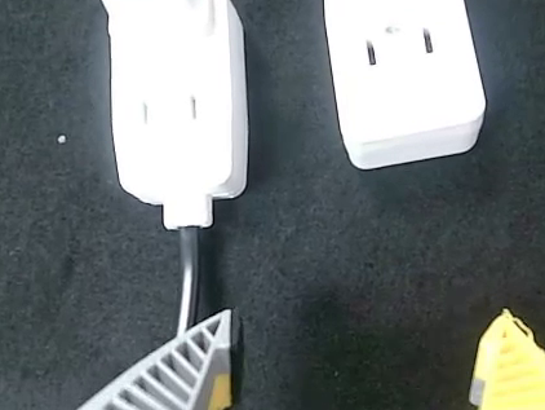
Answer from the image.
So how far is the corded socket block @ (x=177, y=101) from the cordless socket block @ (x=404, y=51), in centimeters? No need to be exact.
5cm
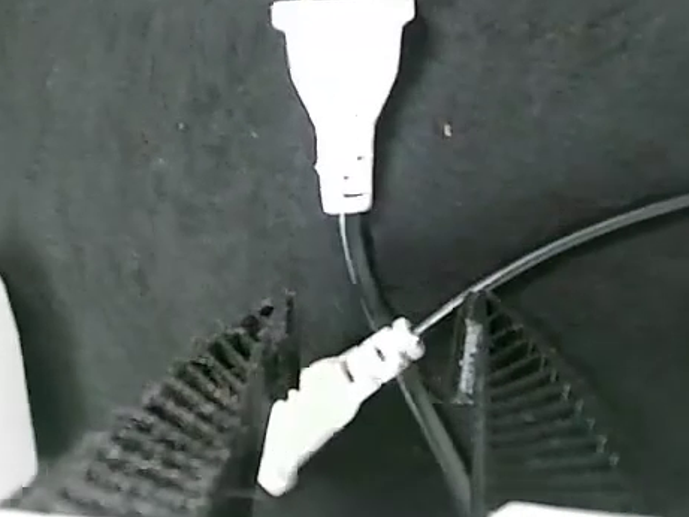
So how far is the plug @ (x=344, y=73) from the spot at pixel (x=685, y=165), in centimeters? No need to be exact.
6cm
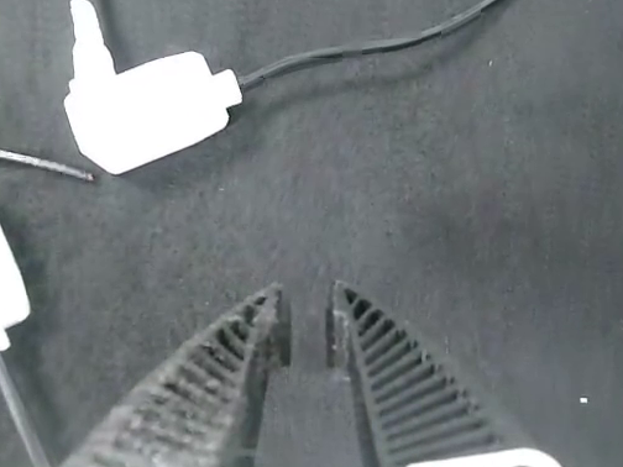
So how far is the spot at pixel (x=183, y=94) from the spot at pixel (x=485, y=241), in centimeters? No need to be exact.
12cm
